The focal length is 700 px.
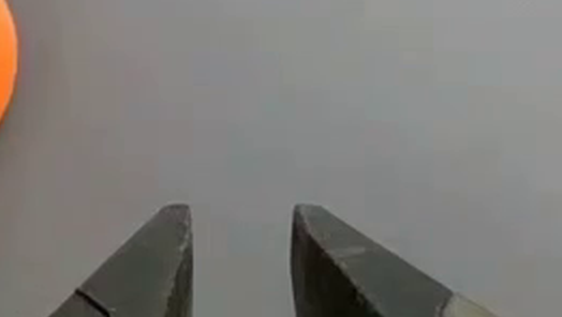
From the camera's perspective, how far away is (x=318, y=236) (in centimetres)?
9.4

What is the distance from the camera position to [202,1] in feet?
0.814

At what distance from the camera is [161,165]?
0.231m

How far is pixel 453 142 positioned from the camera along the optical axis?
9.07 inches

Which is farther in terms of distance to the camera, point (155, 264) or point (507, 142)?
point (507, 142)

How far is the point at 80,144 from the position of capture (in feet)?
0.763

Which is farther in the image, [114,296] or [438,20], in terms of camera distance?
[438,20]

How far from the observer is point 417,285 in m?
0.080

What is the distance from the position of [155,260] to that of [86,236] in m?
0.150

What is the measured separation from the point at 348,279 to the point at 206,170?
15.3 centimetres

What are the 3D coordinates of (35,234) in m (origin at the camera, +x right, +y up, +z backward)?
(-0.081, -0.025, -0.223)

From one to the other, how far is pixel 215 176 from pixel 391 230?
58 millimetres

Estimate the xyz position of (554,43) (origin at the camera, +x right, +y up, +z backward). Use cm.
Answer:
(8.9, 3.8, -23.9)

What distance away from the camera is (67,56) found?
0.242 meters

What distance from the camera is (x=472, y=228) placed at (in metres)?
0.223

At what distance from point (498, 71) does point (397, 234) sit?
64mm

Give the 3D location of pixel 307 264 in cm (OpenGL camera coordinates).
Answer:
(0.3, -1.4, -9.6)

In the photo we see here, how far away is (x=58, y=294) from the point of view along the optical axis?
0.721 ft

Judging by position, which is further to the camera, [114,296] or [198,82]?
[198,82]
